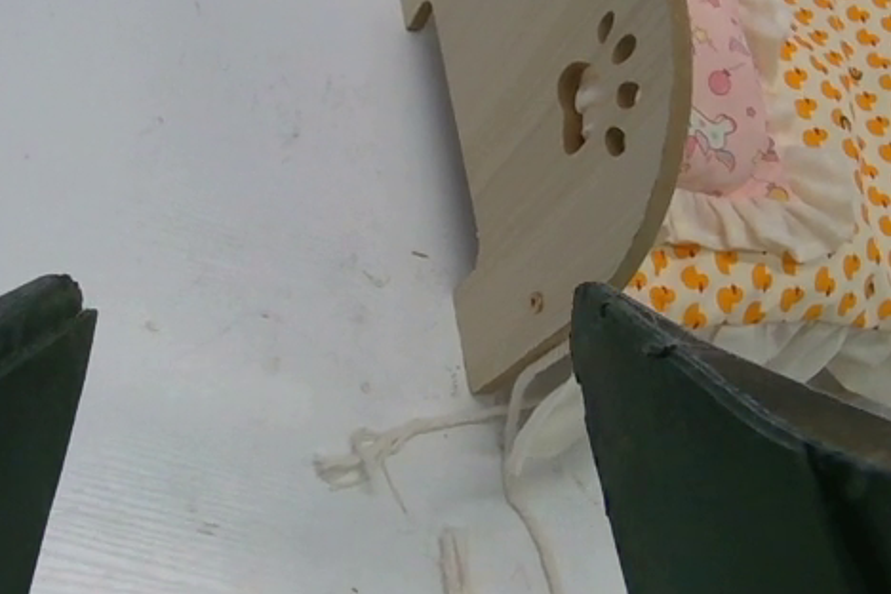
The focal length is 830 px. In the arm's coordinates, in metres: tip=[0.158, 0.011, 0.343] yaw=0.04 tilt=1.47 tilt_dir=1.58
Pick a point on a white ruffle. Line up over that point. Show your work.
White ruffle: at (781, 223)
Going straight down, the gripper lands at: (135, 578)
Gap right in the picture ≈ 0.314 m
Gap up in the picture ≈ 0.179 m
Picture right, in the arm's axes = (cos(yaw), sin(yaw)) = (cos(0.04), sin(0.04)) = (0.999, 0.040)
Picture up, in the arm's axes = (-sin(yaw), cos(yaw)) = (-0.040, 0.999)
Move = gap right × picture right + gap up × picture up = 0.314 × (0.999, 0.040) + 0.179 × (-0.040, 0.999) = (0.307, 0.191) m
Target = tip + move = (0.158, 0.011) + (0.307, 0.191) = (0.465, 0.202) m
Distance to move = √(0.307² + 0.191²) = 0.362 m
Lined up already (within 0.02 m)? 0.362 ≥ 0.02, so no
